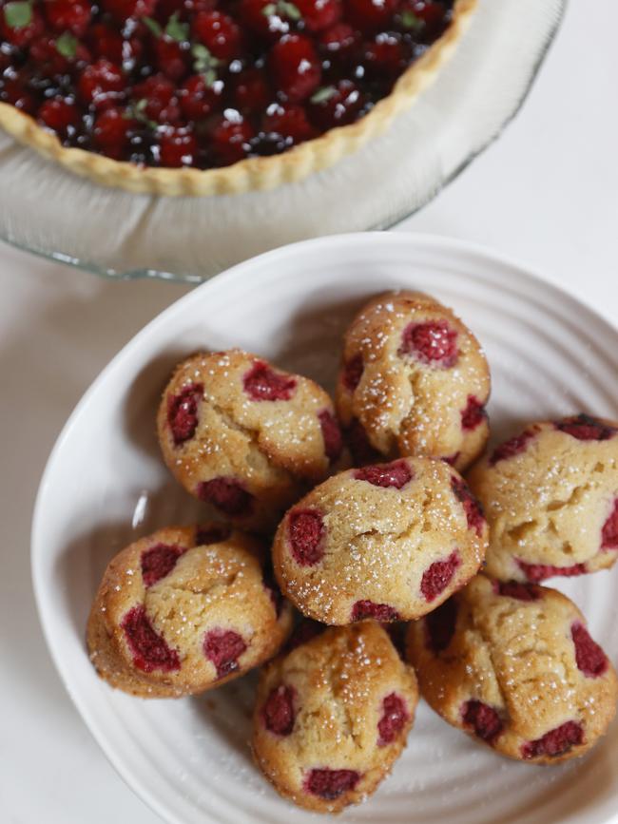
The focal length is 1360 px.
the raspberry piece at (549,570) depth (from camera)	415 mm
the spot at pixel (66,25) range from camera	423 mm
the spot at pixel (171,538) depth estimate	415 mm
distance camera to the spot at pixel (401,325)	412 mm
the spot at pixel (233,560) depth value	408 mm
